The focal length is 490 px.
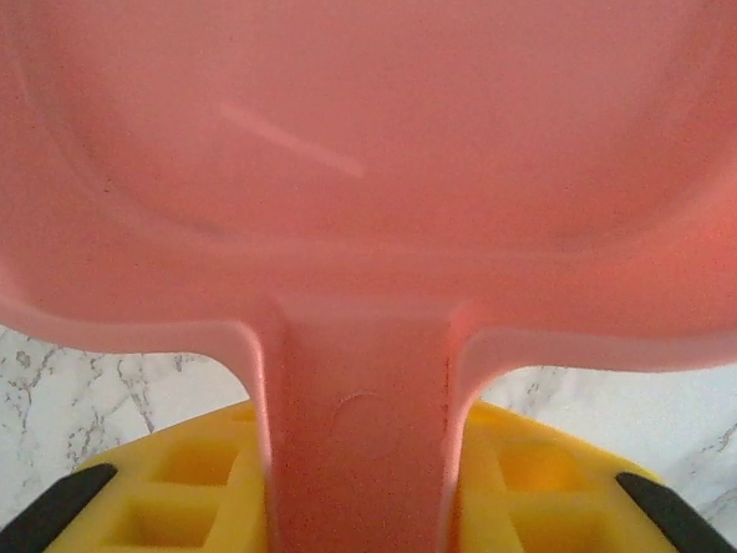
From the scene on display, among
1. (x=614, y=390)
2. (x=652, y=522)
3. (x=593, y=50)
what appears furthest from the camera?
(x=614, y=390)

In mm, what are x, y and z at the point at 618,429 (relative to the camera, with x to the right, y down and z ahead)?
(72, 44, 142)

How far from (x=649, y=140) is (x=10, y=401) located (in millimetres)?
180

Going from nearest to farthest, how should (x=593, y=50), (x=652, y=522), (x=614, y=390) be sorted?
(x=652, y=522), (x=593, y=50), (x=614, y=390)

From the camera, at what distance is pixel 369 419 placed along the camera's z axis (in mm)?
65

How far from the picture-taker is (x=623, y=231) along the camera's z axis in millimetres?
99

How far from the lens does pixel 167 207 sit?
0.099 m

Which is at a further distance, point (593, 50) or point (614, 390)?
point (614, 390)

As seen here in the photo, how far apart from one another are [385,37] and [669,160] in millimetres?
61

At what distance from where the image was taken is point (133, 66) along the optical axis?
92 mm

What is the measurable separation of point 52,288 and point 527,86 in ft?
0.291

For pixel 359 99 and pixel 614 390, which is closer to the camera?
pixel 359 99

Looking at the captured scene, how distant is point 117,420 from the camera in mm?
145

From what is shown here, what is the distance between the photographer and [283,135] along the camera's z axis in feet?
0.316

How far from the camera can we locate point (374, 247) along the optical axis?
0.101 m

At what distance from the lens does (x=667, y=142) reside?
9.6cm

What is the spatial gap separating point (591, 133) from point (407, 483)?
7.4 cm

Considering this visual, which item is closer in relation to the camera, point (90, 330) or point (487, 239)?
point (90, 330)

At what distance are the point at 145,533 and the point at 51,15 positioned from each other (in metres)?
0.092

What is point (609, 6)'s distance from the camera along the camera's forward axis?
87mm

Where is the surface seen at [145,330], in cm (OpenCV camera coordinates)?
(-3.0, 0.7, 6.4)

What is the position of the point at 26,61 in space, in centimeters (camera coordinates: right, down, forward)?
(-6.4, -4.0, 8.9)

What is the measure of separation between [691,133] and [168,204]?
4.16 inches
